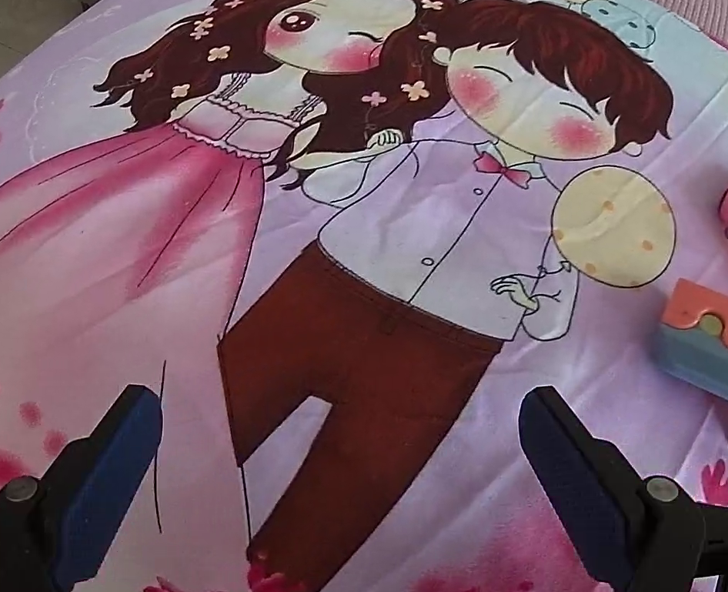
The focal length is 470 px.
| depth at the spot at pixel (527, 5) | 9.8 in. |
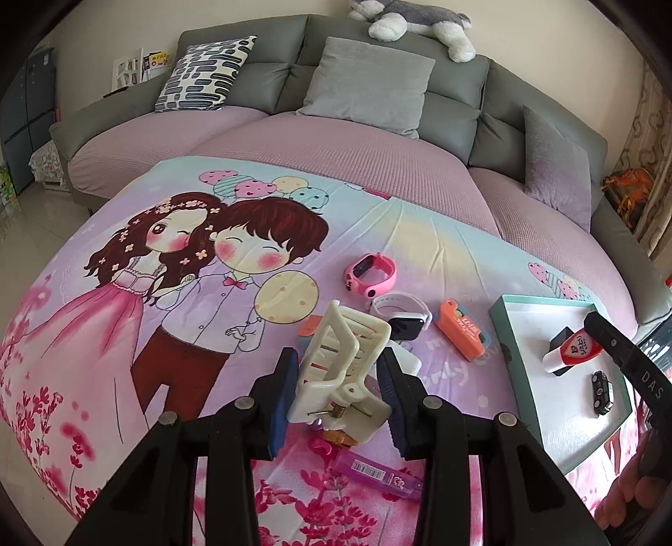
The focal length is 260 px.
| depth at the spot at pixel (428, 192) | 18.6 in. |
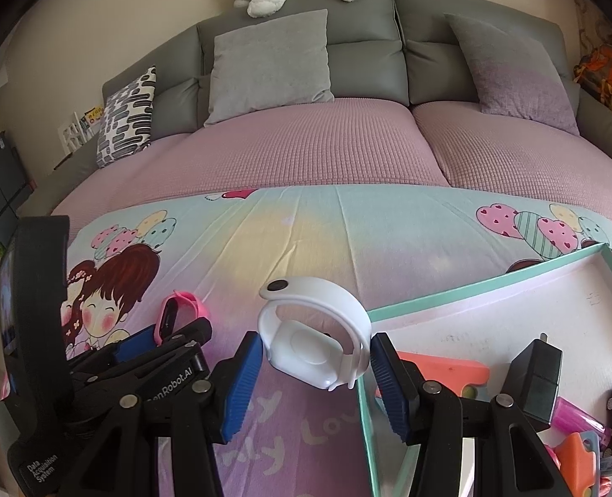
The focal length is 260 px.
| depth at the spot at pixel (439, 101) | 24.7 in. |
